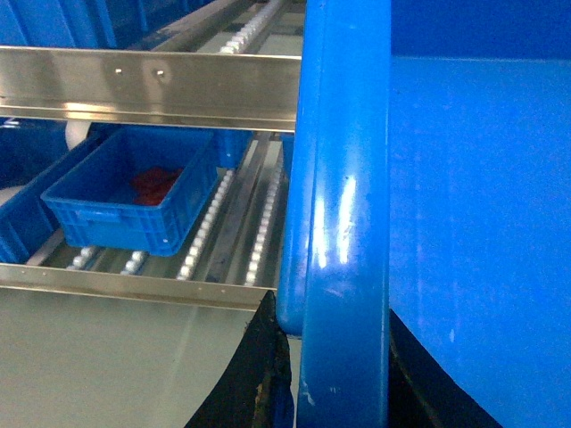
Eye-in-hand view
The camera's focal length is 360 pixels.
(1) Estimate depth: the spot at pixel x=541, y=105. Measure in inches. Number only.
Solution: 10.1
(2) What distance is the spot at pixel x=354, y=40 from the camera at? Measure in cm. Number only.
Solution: 8.0
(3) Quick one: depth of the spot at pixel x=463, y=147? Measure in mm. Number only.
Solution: 247
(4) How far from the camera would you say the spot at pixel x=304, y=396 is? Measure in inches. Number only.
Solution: 2.5
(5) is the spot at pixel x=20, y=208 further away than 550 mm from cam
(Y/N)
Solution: Y
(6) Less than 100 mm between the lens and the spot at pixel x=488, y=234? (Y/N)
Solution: N
